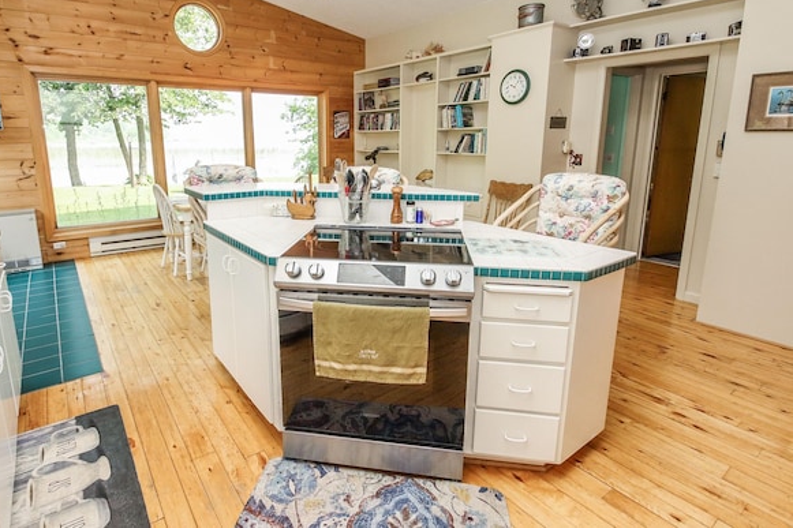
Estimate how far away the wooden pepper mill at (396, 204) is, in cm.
233.8
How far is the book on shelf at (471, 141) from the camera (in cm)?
521.1
